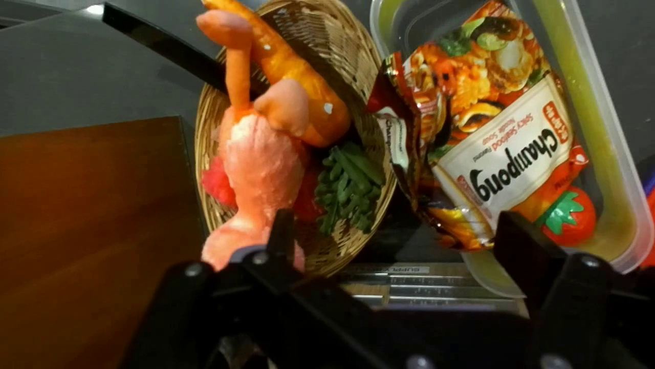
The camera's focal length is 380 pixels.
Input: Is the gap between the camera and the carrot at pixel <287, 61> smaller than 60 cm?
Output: Yes.
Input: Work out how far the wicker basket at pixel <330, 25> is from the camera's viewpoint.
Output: Approximately 27.1 cm.
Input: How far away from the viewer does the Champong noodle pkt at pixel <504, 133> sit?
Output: Approximately 23.4 cm.
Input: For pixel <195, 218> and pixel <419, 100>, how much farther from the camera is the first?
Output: Approximately 19.4 cm.
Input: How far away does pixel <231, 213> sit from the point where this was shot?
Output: Approximately 33.8 cm.
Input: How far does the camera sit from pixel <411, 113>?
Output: Approximately 21.0 cm.
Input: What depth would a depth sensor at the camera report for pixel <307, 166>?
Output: Approximately 29.2 cm.
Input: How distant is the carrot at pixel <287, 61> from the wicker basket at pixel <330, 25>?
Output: Approximately 4.3 cm.
